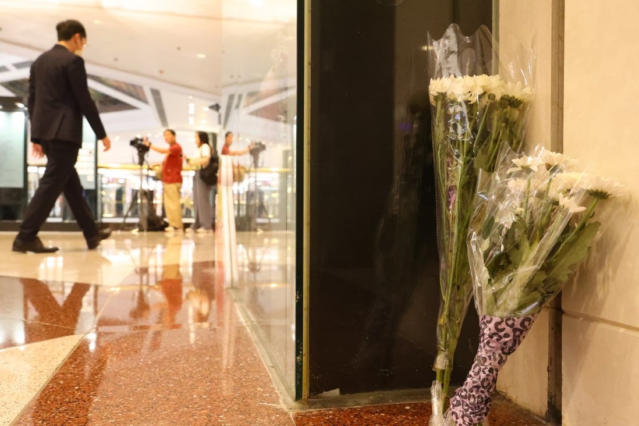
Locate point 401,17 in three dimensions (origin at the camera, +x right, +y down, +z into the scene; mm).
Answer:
(171, -407, 1041)

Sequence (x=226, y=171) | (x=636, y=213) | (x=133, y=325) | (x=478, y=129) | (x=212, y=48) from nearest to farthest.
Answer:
(x=636, y=213), (x=478, y=129), (x=133, y=325), (x=226, y=171), (x=212, y=48)

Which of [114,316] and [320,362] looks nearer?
[320,362]

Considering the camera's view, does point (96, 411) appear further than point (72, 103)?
No

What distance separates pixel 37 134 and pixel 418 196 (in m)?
3.44

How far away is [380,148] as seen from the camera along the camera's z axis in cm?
104

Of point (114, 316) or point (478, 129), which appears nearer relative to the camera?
point (478, 129)

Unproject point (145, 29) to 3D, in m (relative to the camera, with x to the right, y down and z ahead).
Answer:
(-2.42, -2.54, 6.95)

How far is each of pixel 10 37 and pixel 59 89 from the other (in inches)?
190

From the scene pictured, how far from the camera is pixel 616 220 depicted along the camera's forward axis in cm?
77

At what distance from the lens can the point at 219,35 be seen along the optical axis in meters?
7.17

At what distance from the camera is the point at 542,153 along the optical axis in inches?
31.2

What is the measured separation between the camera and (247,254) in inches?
78.8

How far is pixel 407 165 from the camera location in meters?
1.04

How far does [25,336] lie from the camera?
1576 millimetres

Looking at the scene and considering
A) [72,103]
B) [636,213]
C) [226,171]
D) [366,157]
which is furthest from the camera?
[72,103]

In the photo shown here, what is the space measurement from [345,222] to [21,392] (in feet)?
2.67

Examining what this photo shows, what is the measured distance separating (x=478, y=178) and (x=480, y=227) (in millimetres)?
84

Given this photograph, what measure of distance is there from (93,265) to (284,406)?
8.98 ft

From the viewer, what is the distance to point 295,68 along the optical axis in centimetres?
102

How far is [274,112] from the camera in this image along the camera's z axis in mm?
1336

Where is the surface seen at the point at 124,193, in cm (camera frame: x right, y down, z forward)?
(-381, -38, 977)

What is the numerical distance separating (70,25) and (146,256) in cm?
187
